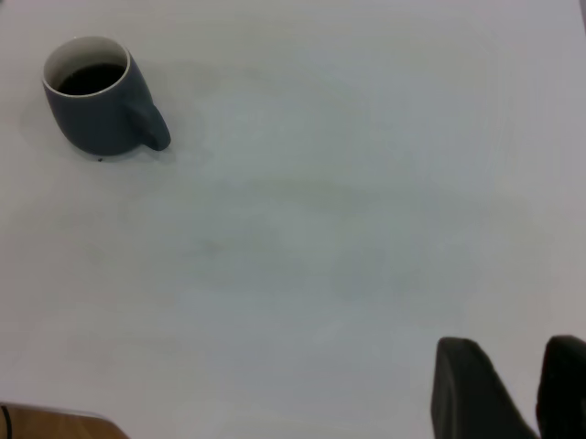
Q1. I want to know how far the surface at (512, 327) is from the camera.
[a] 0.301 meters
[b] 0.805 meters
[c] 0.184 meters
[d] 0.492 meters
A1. [d] 0.492 meters

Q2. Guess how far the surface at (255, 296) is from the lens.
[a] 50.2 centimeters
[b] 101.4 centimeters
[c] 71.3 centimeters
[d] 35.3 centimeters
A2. [a] 50.2 centimeters

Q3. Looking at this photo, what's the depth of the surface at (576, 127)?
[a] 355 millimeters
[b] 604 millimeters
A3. [b] 604 millimeters

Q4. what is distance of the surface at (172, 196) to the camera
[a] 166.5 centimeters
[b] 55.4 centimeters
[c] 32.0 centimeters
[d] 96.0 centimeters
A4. [b] 55.4 centimeters

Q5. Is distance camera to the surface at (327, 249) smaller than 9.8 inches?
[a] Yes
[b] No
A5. [b] No

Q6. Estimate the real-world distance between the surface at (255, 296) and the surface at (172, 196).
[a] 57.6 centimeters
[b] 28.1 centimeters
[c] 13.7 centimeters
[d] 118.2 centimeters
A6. [c] 13.7 centimeters

